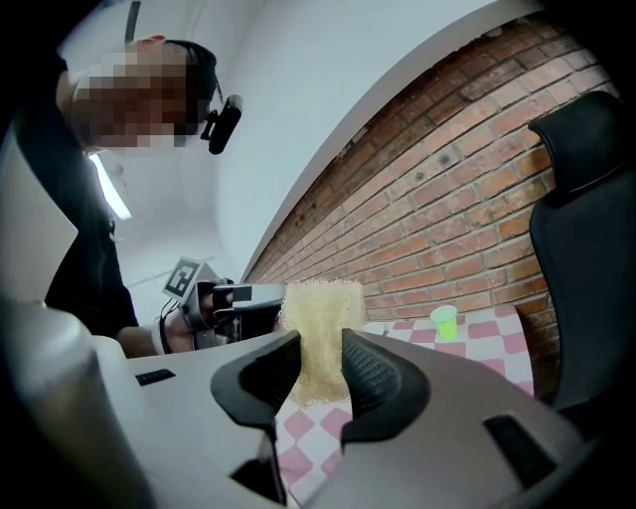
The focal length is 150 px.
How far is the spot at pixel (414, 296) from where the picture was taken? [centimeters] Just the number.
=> 49.3
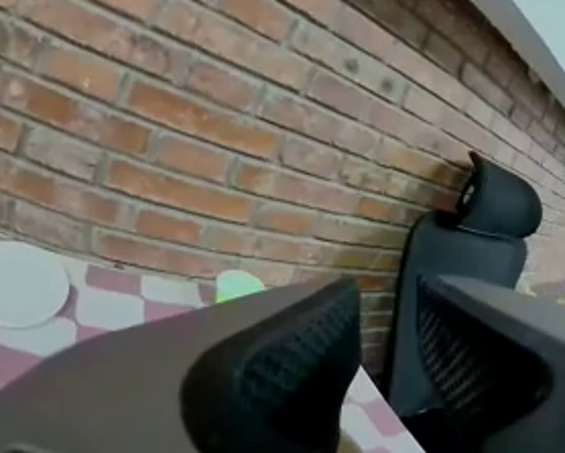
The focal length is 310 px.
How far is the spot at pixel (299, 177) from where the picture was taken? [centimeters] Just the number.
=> 56.1
